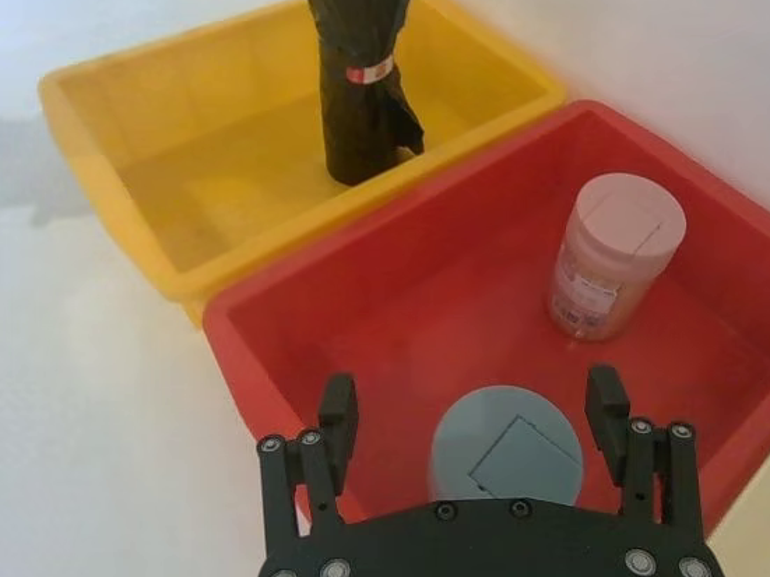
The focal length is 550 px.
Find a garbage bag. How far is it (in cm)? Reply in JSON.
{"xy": [362, 71], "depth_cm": 27.5}
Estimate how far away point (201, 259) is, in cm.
31.1
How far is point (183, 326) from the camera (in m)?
0.287
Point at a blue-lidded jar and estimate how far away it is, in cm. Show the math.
Location: (506, 453)
Edge pixels: (433, 441), (579, 446)
Span in the image = √((579 − 433)² + (446 − 441)²) = 146 px
Actual span ≈ 4.7 cm
Distance = focal length × actual span ÷ span in the image = 550 × 4.7 ÷ 146 = 17.7 cm
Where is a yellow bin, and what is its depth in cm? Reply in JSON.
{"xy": [126, 211], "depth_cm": 24.4}
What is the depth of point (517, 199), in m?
0.314
